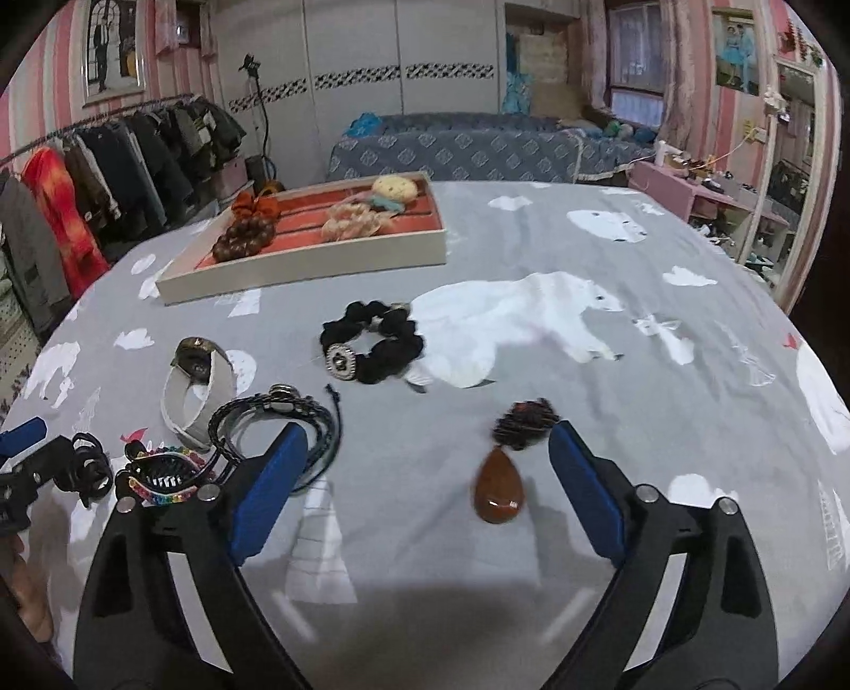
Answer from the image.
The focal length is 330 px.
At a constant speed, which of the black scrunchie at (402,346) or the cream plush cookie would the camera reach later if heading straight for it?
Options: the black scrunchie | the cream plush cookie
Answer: the cream plush cookie
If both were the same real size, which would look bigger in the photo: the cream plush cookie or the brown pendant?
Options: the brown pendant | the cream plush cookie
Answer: the brown pendant
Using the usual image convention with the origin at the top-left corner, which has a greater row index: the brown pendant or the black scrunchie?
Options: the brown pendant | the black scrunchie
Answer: the brown pendant
